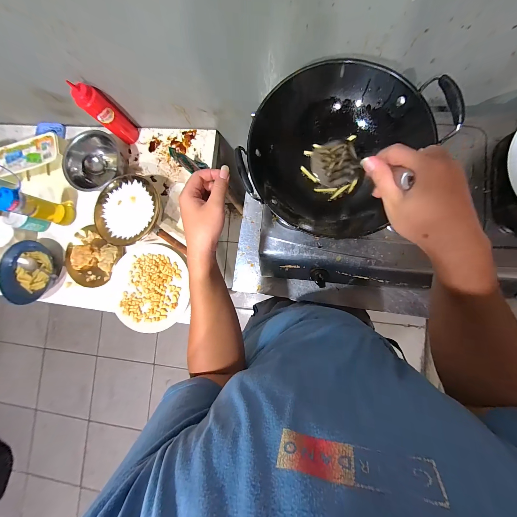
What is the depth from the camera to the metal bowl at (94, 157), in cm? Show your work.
Opposite edges: (61, 161), (126, 161)
Actual size across the line of sight ≈ 20.3 cm
Size in pixels = 126 - 61 = 65 px
Focal length ≈ 220 px
Depth = focal length · actual size / size in pixels = 220 · 20.3 / 65 = 68.7 cm
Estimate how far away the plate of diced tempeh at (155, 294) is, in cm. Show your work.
Opposite edges: (150, 243), (150, 333)
Actual size across the line of sight ≈ 27.0 cm
Size in pixels = 333 - 243 = 90 px
Depth = focal length · actual size / size in pixels = 220 · 27.0 / 90 = 66.0 cm
